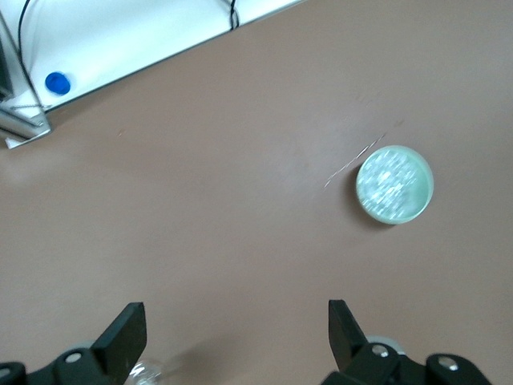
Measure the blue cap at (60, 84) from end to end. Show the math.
True span ≈ 4.7 cm
Opposite edges: (47, 77), (70, 89)
Span in pixels = √((70 - 47)² + (89 - 77)²) = 26 px
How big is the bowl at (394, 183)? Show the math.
True span ≈ 14.6 cm
Opposite edges: (366, 213), (422, 157)
Span in pixels = √((422 - 366)² + (213 - 157)²) = 79 px
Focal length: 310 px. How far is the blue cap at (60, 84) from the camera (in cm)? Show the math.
Depth = focal length · true span / span in pixels = 310 · 4.7 / 26 = 56.0 cm
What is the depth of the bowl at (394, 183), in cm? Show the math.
Depth = focal length · true span / span in pixels = 310 · 14.6 / 79 = 57.3 cm
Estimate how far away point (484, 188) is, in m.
0.609
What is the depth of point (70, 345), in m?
0.560
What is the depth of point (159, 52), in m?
0.615
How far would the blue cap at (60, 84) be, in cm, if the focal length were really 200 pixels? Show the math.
Depth = focal length · true span / span in pixels = 200 · 4.7 / 26 = 36.2 cm
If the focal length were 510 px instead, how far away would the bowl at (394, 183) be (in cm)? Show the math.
Depth = focal length · true span / span in pixels = 510 · 14.6 / 79 = 94.3 cm
